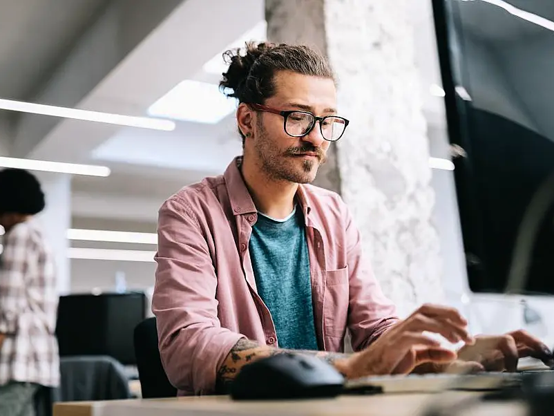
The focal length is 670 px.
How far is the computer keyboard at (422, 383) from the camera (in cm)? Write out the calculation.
Opposite edges: (345, 386), (520, 380)
Real size ≈ 15.8 cm
Apparent size = √((520 - 345)² + (386 - 380)²) = 175 px
Distance from the camera = focal length × real size / apparent size = 670 × 15.8 / 175 = 60.5 cm
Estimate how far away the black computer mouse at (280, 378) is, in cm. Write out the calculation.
Opposite edges: (232, 381), (345, 381)
Real size ≈ 9.2 cm
Apparent size = 345 - 232 = 113 px
Distance from the camera = focal length × real size / apparent size = 670 × 9.2 / 113 = 54.5 cm
